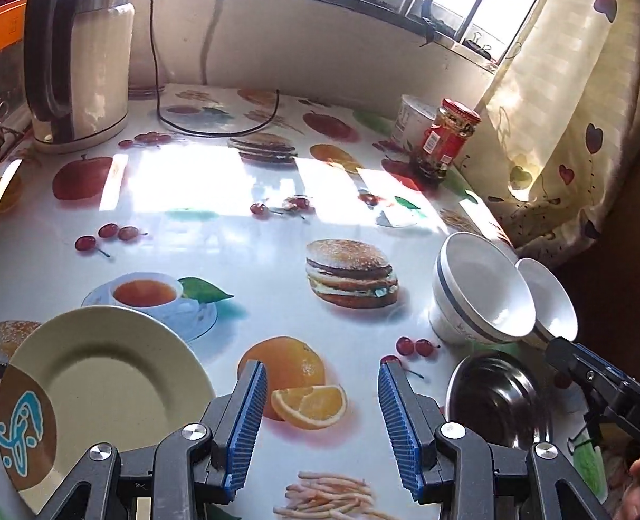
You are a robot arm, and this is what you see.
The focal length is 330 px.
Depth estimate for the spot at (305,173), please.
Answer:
0.390 m
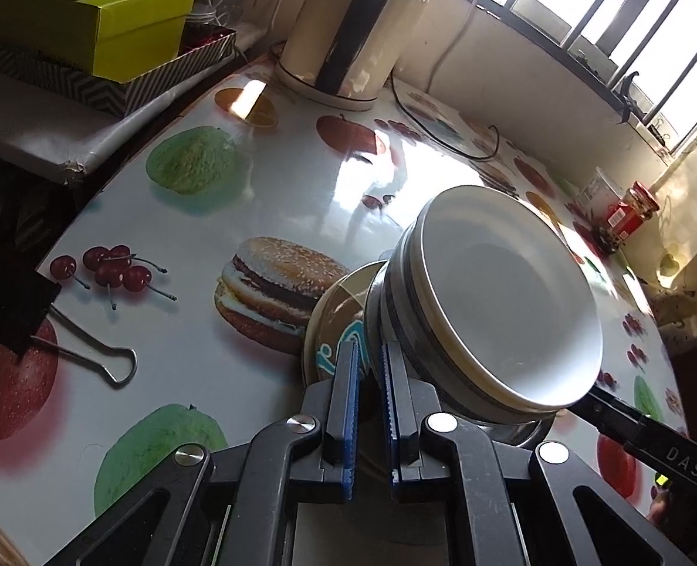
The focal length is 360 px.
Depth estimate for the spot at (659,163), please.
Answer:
0.588 m
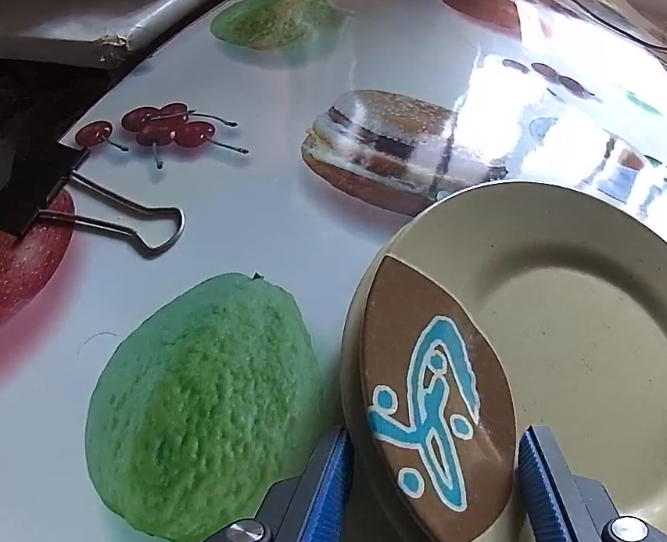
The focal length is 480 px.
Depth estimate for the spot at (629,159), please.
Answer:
0.242 m
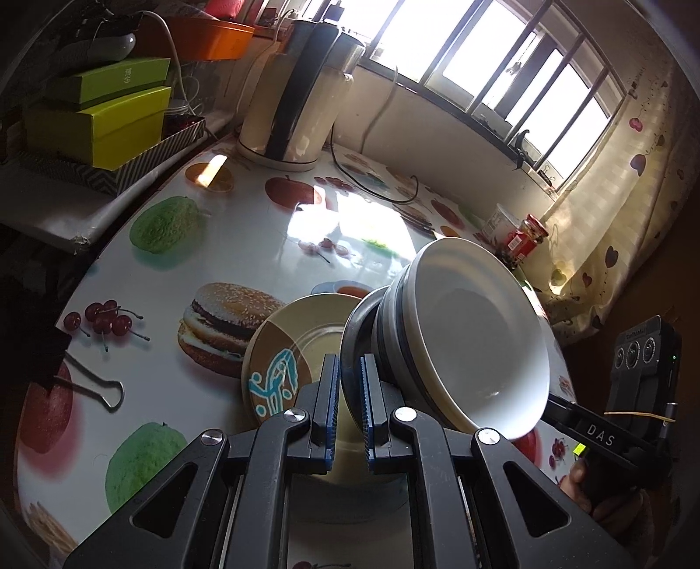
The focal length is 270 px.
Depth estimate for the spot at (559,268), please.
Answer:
0.582 m
